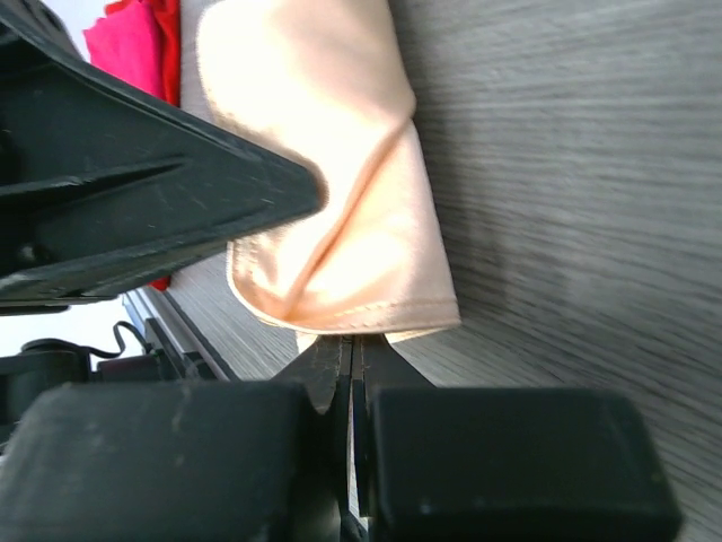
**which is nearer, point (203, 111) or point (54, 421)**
point (54, 421)

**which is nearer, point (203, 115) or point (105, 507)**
point (105, 507)

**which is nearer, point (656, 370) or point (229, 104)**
point (656, 370)

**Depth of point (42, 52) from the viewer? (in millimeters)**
116

